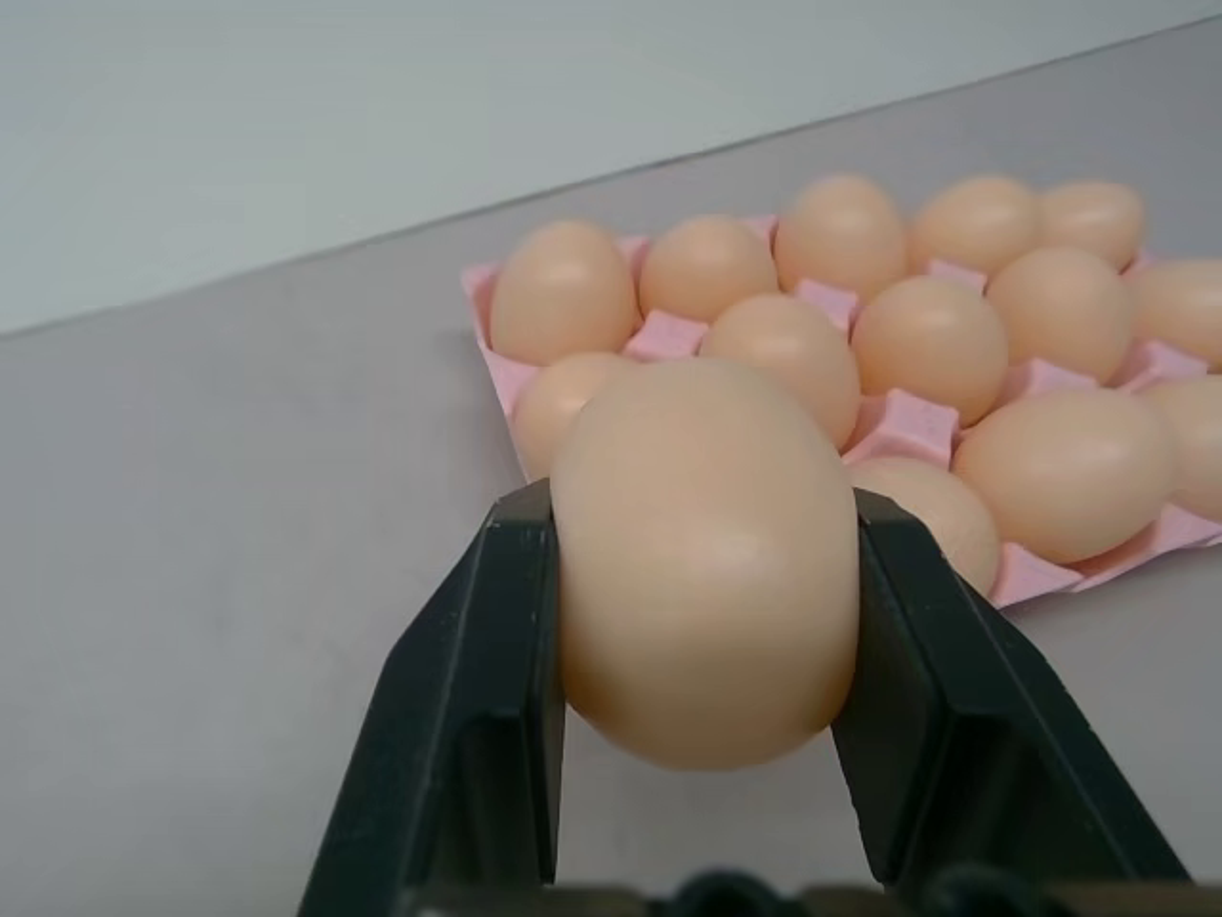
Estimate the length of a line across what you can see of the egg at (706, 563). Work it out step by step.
Physical size ≈ 3.1 cm
Opposite edges: (562, 574), (857, 553)
Size in pixels = √((857 - 562)² + (574 - 553)²) = 296 px
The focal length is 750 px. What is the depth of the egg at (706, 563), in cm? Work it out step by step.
Depth = focal length · physical size / size in pixels = 750 · 3.1 / 296 = 7.9 cm
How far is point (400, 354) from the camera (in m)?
0.22
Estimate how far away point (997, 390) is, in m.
0.19
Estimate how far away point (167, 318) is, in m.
0.22
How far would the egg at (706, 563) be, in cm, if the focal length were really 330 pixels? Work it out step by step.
Depth = focal length · physical size / size in pixels = 330 · 3.1 / 296 = 3.5 cm
